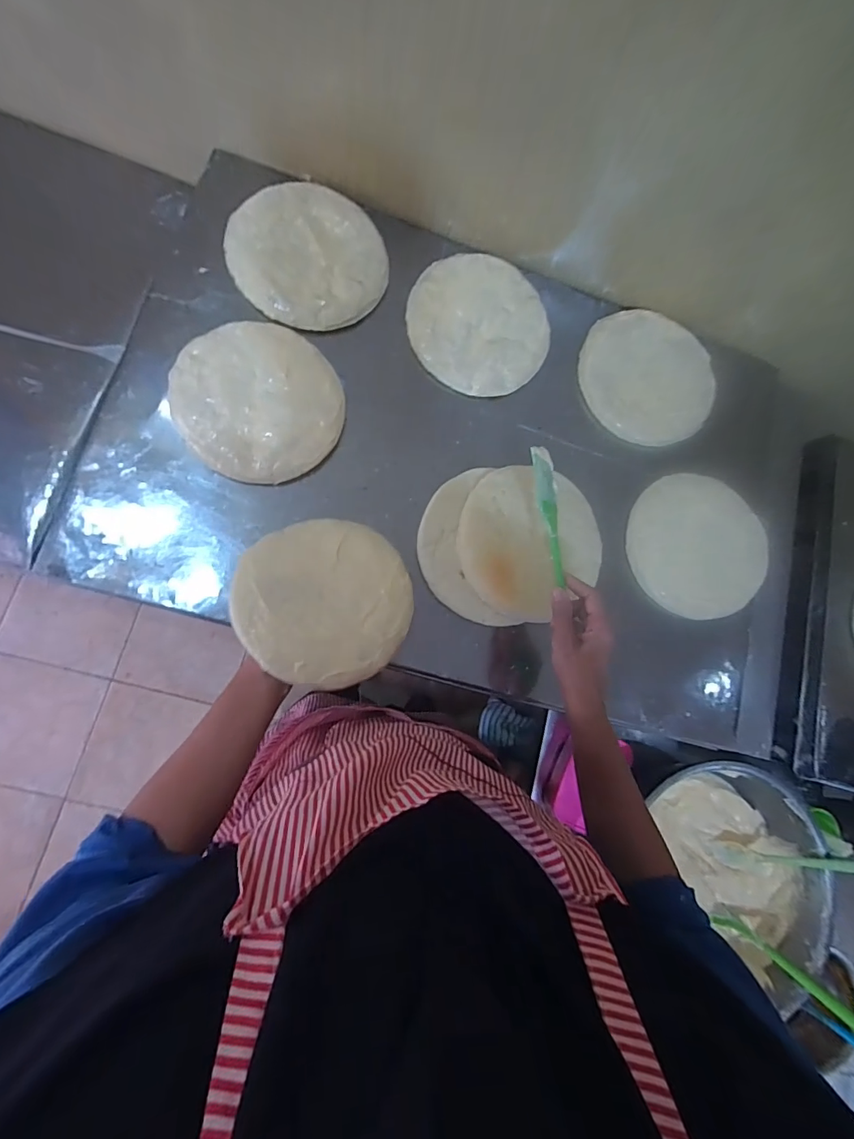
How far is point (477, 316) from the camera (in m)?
0.61
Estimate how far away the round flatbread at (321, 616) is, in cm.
50.6
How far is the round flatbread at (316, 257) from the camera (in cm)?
59.3
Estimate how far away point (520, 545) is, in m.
0.57
